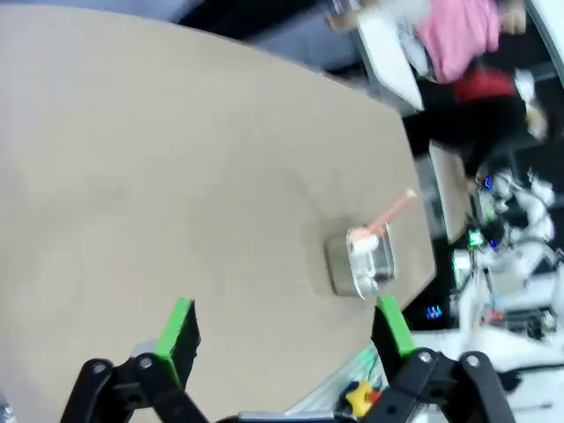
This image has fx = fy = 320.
The camera sees the table at (176, 158) at a depth of 374 millimeters.
From where the picture was taken, the spot at (293, 137) is about 557 millimeters away.
The real-world distance between the table at (176, 158) and the spot at (249, 218) is approximately 132 millimeters.
Between the spot at (456, 269) and the spot at (325, 352), the lens is nearest to the spot at (325, 352).
The distance from the camera to the spot at (460, 43) comes out to 1524 millimeters.
